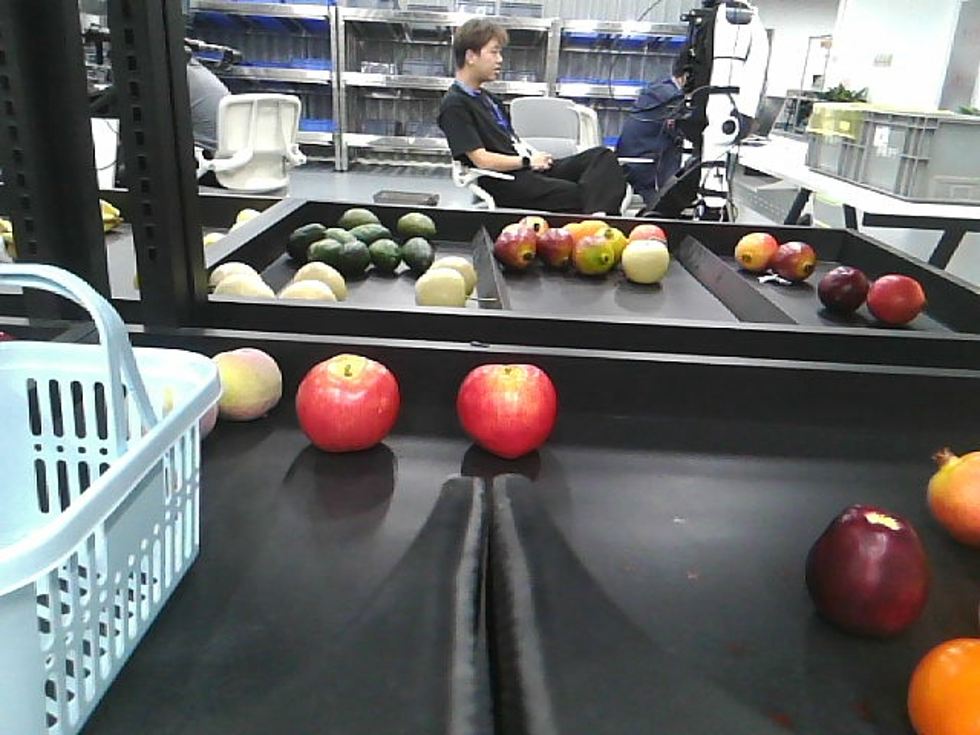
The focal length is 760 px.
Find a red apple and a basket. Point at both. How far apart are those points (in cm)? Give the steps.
Red apple: pixel (506, 401), depth ≈ 71.1 cm
Basket: pixel (100, 455), depth ≈ 57.4 cm
Difference across the image ≈ 31.0 cm
Depth difference = 71.1 − 57.4 = 13.7 cm
Distance = √(difference across the image² + depth difference²) = √(31.0² + 13.7²) = 33.9 cm
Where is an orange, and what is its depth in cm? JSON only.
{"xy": [944, 688], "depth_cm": 41.6}
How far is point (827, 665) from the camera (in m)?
0.500
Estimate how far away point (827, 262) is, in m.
1.578
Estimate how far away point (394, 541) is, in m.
0.609
